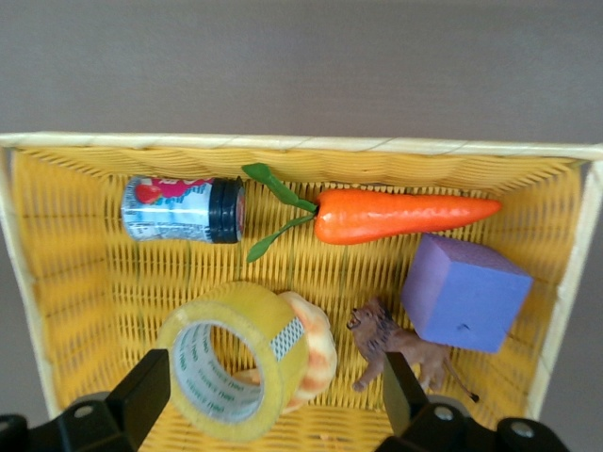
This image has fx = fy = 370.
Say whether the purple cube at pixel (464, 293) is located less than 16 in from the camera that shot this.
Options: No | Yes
Yes
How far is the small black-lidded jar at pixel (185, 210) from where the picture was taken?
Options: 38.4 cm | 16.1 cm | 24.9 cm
24.9 cm
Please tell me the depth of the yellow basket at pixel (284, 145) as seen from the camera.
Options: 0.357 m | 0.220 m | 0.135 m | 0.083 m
0.220 m
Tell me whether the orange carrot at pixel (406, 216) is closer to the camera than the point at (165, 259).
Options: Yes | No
Yes
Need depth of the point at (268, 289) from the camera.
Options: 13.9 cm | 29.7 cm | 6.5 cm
29.7 cm
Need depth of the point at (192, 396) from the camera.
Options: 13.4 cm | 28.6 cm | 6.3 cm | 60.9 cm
28.6 cm
